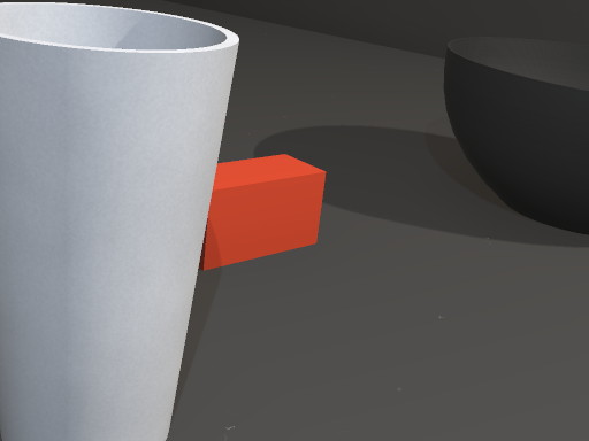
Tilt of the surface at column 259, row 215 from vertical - 0 degrees
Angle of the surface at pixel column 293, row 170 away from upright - 89 degrees
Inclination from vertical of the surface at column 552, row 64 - 7 degrees
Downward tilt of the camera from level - 21 degrees
